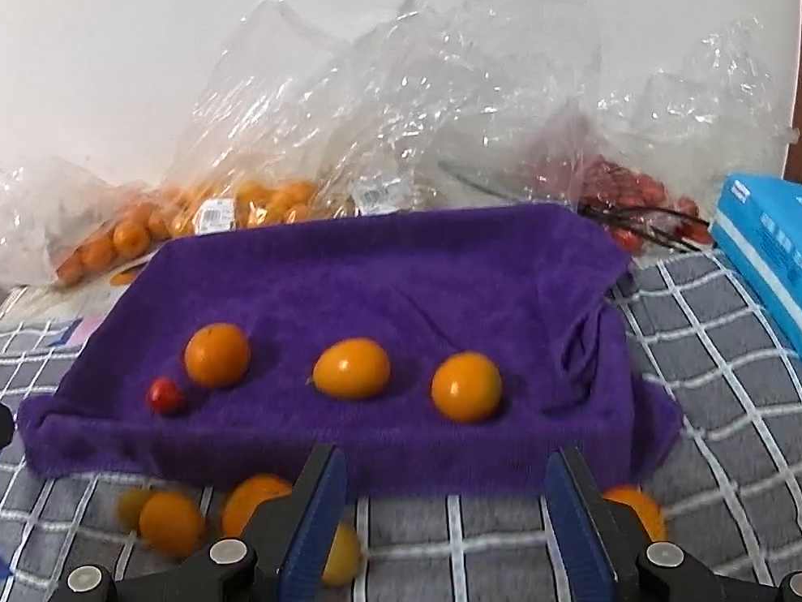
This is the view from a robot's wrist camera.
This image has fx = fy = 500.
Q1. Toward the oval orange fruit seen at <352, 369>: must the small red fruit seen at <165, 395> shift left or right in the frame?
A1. right

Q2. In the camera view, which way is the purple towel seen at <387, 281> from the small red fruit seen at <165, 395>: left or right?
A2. right

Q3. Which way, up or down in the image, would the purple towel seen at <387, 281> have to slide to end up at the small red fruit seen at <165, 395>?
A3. down

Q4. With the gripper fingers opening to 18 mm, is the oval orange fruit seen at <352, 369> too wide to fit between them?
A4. yes

